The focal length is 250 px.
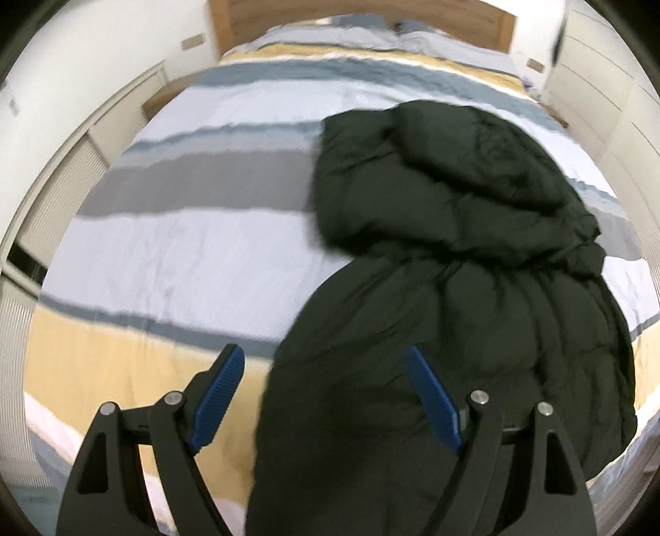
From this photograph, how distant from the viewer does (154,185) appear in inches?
15.14

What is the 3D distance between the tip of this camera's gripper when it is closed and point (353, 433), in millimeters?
100

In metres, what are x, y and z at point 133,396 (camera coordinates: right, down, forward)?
(-0.245, 0.148, 0.225)

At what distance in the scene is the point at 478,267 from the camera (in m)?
0.239

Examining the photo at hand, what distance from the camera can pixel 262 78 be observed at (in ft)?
2.050

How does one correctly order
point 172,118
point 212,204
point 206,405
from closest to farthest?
point 206,405 < point 212,204 < point 172,118

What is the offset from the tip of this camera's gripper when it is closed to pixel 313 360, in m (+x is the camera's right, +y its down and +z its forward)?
(-0.012, 0.037, 0.084)

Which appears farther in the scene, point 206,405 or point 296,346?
point 296,346

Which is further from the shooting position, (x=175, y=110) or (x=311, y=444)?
(x=175, y=110)

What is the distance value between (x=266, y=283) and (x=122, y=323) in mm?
227

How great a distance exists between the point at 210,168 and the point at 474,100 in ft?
2.644

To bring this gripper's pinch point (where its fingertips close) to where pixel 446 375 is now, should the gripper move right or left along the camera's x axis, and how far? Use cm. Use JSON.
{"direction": "right", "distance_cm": 4.6}

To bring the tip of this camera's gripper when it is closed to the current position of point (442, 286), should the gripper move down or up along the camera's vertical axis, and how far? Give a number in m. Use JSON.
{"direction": "up", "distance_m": 0.027}

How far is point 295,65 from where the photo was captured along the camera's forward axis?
0.685 m

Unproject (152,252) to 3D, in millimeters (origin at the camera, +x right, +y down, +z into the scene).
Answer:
(-265, -40, 314)

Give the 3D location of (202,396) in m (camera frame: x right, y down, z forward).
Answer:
(-0.043, 0.040, 0.072)

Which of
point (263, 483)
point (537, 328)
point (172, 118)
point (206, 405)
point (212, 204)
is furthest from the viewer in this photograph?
point (172, 118)

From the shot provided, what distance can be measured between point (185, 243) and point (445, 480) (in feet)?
1.326

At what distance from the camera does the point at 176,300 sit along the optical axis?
0.286 m

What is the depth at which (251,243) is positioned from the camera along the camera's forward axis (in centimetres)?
31.6

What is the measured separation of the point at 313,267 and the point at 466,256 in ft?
0.577

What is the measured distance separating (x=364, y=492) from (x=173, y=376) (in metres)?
0.238

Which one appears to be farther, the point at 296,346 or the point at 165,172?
the point at 165,172

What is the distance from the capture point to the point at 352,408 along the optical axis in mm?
186

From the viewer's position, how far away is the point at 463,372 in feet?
0.600

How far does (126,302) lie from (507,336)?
0.474m

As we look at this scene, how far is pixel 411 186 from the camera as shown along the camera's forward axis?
0.848 ft
